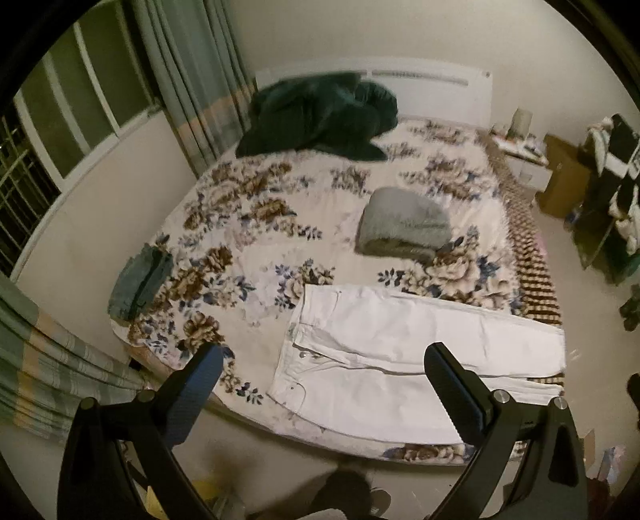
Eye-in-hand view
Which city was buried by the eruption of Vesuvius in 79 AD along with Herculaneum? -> Pompeii
I need the actual distance from the dark green blanket at (320, 116) to point (276, 455), not the on-screen one. Measure in millimetres. Return JSON. -> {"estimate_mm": 1578}
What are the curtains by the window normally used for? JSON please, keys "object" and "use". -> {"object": "curtains", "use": "blocking light and giving privacy"}
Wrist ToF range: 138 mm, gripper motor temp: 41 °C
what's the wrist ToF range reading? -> The wrist ToF range reads 138 mm.
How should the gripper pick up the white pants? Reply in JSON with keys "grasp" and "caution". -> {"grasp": "pinch the fabric at the waistband and lift slowly", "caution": "avoid grabbing the bedsheet underneath"}
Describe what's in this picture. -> A bedroom seen from above two black gripper fingers, with white pants, a folded grey item and a bunched dark green cloth lying on a floral bedsheet.
